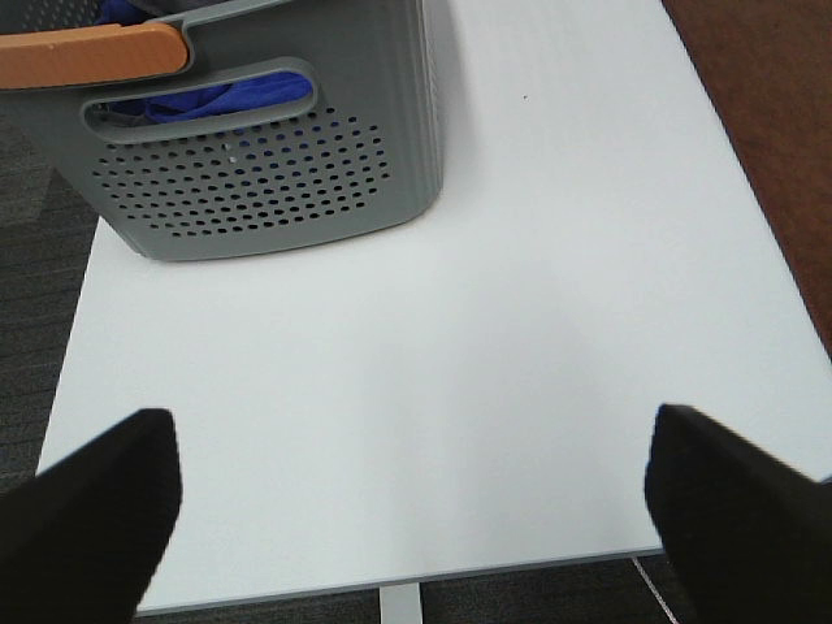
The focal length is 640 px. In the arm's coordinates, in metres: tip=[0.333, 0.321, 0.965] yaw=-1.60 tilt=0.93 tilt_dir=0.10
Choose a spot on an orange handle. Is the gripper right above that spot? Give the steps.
Orange handle: pixel (91, 53)
Spot straight below the gripper: (481, 597)
Offset right in the picture ≈ -0.153 m
Offset up in the picture ≈ 0.202 m
Picture right, in the arm's axes = (cos(yaw), sin(yaw)) = (cos(-1.60), sin(-1.60)) = (-0.029, -1.000)
Picture up, in the arm's axes = (-sin(yaw), cos(yaw)) = (1.000, -0.029)
Move = offset right · picture right + offset up · picture up = -0.153 · (-0.029, -1.000) + 0.202 · (1.000, -0.029) = (0.206, 0.147) m
New position = tip + move = (0.333, 0.321) + (0.206, 0.147) = (0.539, 0.468) m
Distance to move = √(0.206² + 0.147²) = 0.253 m
Lined up (within 0.02 m)? 0.253 ≥ 0.02, so no
